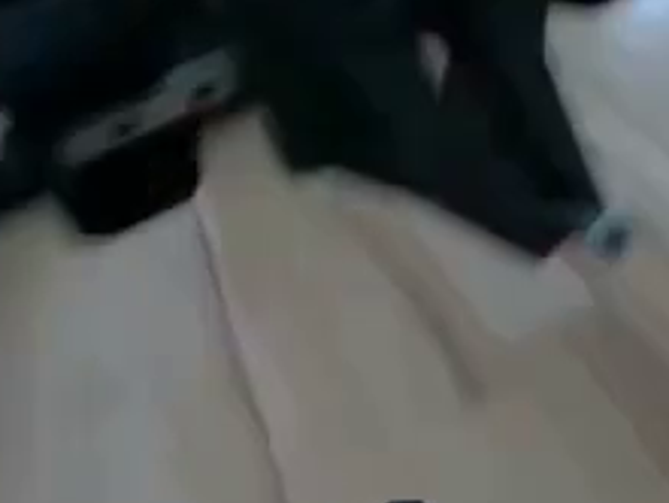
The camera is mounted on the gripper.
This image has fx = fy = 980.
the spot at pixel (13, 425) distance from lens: 43.4 centimeters
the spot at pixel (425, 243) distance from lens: 43.6 centimeters
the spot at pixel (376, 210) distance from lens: 47.6 centimeters
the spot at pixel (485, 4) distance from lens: 23.2 centimeters
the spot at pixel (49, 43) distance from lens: 21.9 centimeters
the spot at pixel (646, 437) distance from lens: 30.0 centimeters
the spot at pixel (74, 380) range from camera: 44.6 centimeters
